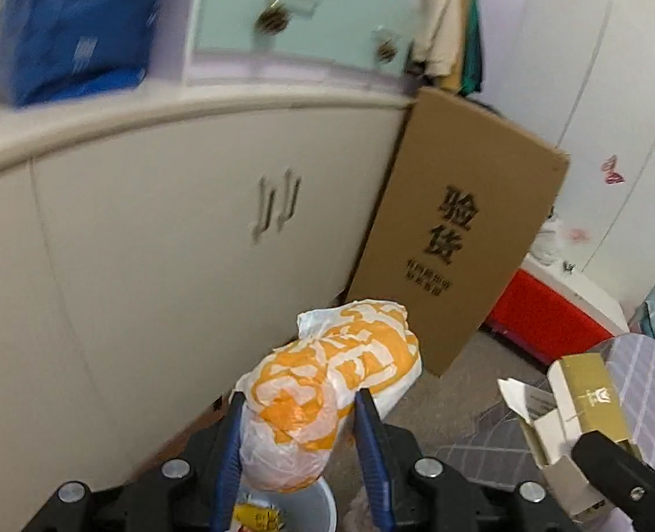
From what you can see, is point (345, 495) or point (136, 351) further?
point (345, 495)

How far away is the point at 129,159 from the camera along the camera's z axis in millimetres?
324

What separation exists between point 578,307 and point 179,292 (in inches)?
55.51

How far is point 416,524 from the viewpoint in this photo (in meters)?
0.058

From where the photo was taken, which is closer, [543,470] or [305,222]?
[543,470]

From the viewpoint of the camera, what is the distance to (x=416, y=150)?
0.925m

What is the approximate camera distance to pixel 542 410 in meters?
0.134

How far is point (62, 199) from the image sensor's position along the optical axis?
0.271 metres

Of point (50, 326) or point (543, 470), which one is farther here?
point (50, 326)

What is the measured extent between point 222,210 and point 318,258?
433mm

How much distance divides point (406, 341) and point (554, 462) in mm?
89

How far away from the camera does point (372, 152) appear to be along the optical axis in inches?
34.28

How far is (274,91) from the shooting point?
0.506m

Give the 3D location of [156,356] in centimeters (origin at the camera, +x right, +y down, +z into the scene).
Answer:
(-28.2, 14.5, 52.3)

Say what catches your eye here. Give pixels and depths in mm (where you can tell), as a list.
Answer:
- brown cardboard box (458, 227): 948 mm
- blue bag (72, 31)
- cream cabinet (9, 284): 245 mm

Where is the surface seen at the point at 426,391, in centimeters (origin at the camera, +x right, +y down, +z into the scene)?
(34.1, 41.1, 110.3)

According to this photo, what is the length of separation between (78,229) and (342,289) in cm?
101.5

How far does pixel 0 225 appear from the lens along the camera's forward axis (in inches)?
8.53
